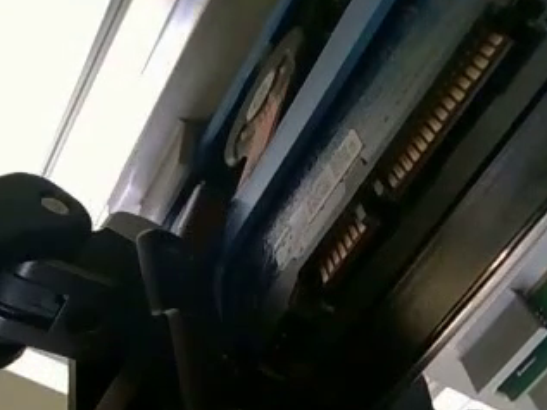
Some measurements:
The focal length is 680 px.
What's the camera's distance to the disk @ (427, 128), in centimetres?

approx. 9.6 centimetres

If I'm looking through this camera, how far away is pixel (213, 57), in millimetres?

approx. 221 millimetres

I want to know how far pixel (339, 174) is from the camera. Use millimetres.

approx. 107 millimetres

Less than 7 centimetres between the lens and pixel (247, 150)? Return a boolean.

false

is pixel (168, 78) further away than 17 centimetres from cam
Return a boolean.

true

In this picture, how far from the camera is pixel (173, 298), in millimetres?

approx. 99 millimetres

